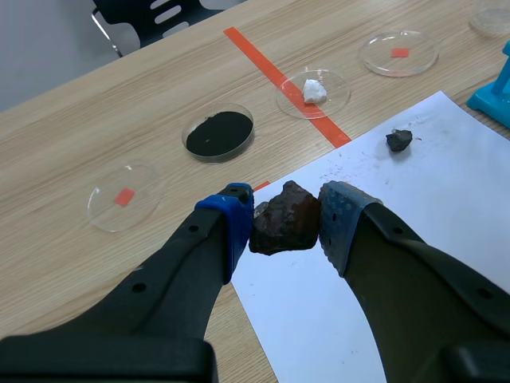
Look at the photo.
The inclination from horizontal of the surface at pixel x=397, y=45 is 0 deg.
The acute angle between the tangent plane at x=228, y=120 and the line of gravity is 87 deg.
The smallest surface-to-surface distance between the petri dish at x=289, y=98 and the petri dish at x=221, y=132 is 3.8cm.
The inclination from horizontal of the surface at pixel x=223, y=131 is 3 deg.
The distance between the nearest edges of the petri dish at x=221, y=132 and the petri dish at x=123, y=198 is 4.5cm.
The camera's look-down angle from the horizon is 54 deg.
